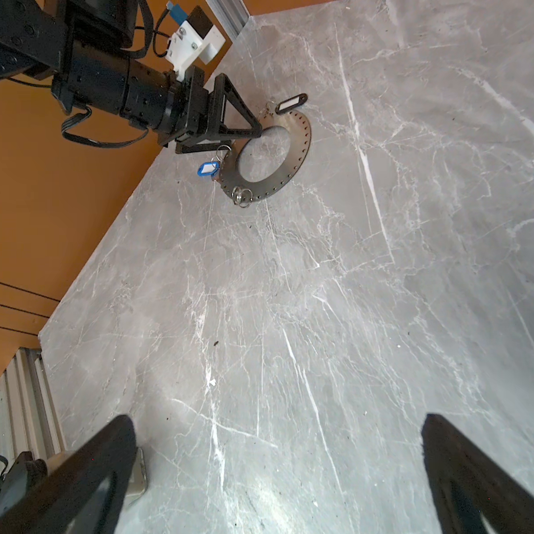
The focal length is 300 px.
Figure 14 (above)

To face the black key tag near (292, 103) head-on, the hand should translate 3 cm right and 8 cm up.
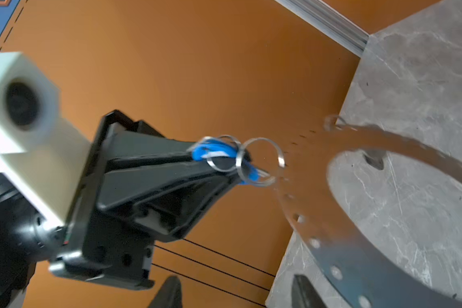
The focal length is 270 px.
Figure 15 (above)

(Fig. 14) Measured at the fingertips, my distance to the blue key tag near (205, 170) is 42 cm.
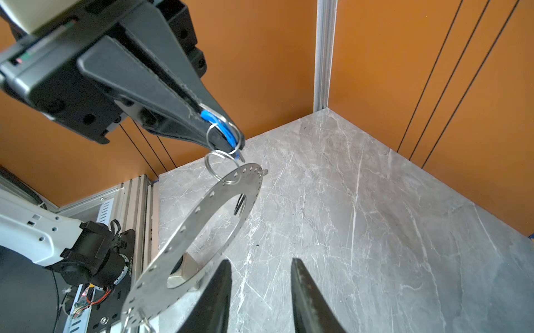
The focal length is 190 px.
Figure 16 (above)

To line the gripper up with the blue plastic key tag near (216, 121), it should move 2 cm left and 6 cm up.
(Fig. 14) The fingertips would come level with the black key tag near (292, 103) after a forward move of 39 cm.
